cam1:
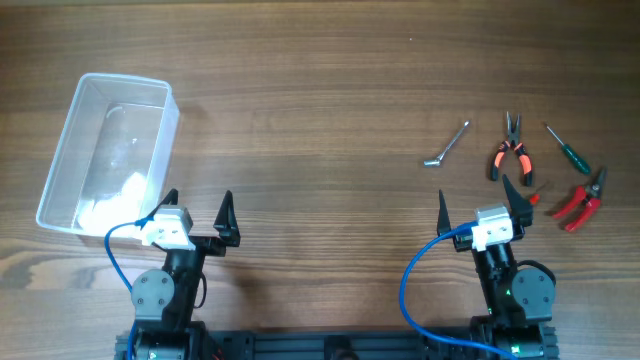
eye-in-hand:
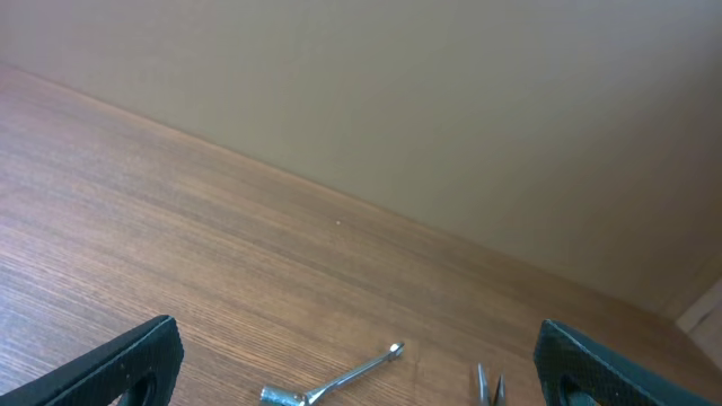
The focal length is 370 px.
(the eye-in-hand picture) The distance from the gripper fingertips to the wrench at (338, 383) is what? About 232 mm
